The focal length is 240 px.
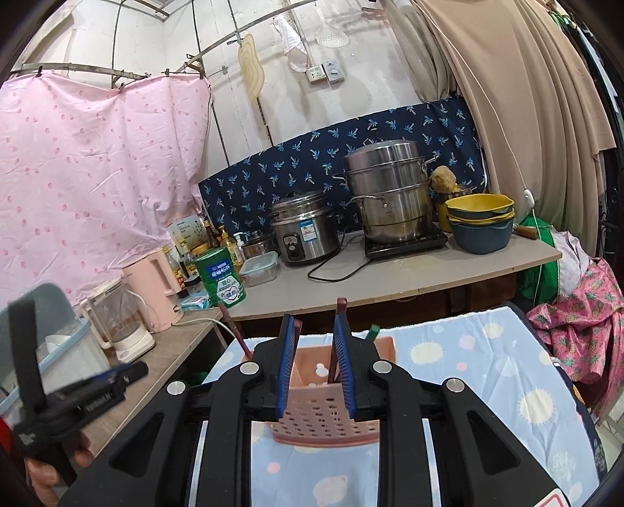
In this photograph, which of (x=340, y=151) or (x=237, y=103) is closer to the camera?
(x=340, y=151)

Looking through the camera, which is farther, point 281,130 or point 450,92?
point 281,130

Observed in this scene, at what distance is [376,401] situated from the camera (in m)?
0.06

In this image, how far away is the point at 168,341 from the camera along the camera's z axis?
0.57 metres

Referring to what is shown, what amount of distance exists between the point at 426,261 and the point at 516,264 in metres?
0.28

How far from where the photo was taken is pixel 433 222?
88.2 centimetres

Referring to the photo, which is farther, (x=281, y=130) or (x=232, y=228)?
(x=232, y=228)

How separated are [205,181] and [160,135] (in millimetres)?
378

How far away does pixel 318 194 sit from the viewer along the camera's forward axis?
0.89m

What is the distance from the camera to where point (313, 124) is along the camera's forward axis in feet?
3.52

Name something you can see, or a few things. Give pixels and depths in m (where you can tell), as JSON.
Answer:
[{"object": "holder", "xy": [327, 413], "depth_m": 0.232}, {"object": "dark red chopstick", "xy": [333, 362]}]

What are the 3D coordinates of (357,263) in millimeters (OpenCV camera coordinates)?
(149, 3, 812)

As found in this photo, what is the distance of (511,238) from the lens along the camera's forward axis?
60.7 cm

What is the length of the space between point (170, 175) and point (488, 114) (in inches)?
57.48

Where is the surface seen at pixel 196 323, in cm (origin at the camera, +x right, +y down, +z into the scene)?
(-34.6, 18.0, 64.2)

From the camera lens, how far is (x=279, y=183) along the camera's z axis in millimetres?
1111

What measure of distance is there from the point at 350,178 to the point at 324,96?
60.9 centimetres

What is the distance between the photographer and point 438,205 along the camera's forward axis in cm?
81.0
